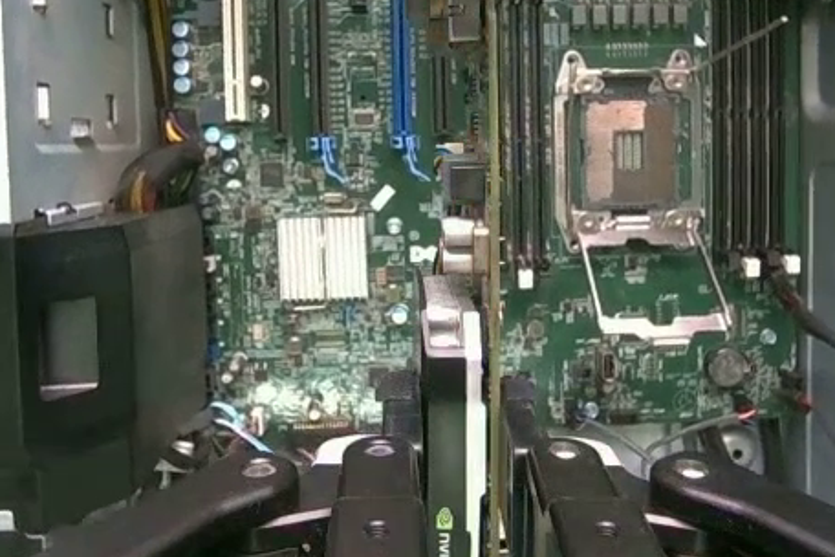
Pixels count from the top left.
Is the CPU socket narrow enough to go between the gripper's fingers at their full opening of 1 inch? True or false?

False

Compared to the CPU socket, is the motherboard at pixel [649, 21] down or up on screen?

Up

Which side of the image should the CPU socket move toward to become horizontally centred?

Left

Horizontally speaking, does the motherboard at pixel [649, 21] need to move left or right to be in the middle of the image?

Left

